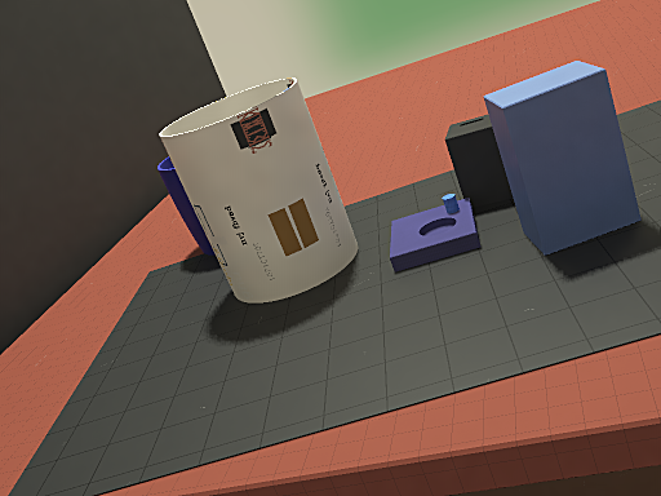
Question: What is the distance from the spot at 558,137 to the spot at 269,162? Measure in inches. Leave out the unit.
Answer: 9

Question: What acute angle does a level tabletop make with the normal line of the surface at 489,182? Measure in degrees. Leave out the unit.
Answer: 0

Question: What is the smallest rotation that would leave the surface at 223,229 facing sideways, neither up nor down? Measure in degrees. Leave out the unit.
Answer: 1

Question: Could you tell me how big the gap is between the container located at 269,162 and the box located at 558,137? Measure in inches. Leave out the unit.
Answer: 6

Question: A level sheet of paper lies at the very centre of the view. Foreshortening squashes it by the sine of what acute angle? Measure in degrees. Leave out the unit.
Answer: 20

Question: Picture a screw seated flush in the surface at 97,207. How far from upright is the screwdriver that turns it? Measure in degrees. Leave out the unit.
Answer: 90

